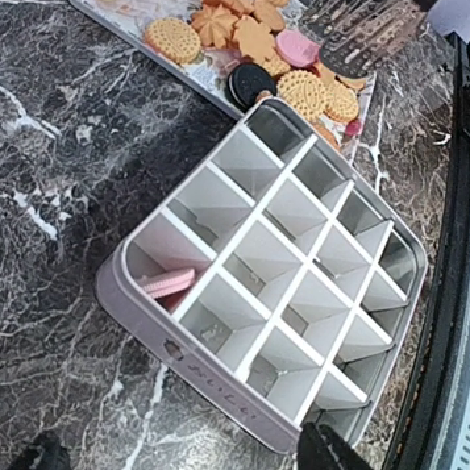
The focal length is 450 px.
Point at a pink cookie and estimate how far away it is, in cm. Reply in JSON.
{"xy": [296, 48], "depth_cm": 39.7}
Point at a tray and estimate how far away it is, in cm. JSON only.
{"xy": [287, 331], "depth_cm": 24.9}
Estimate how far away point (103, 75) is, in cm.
33.1
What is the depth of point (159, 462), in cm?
23.8
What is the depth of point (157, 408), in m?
0.251
